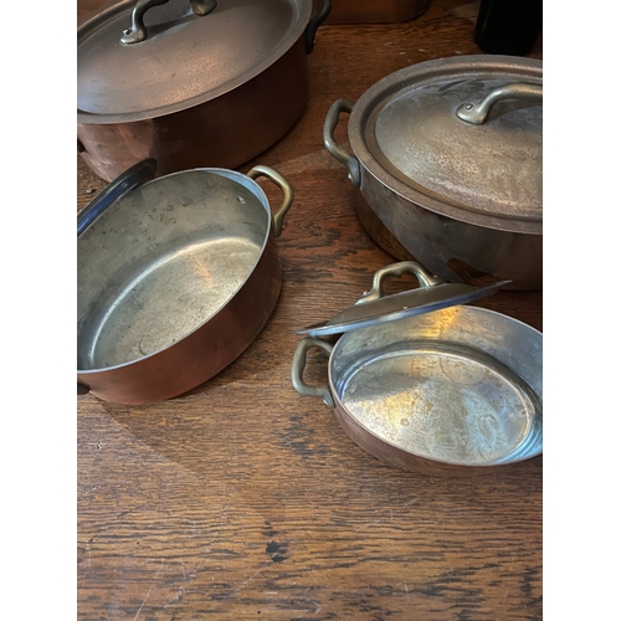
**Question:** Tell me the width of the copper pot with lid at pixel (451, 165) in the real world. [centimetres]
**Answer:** Approx. 21.5 centimetres

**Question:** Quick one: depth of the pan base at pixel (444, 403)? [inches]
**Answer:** Approx. 26.8 inches

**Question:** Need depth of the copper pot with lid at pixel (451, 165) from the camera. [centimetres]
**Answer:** Approx. 66.5 centimetres

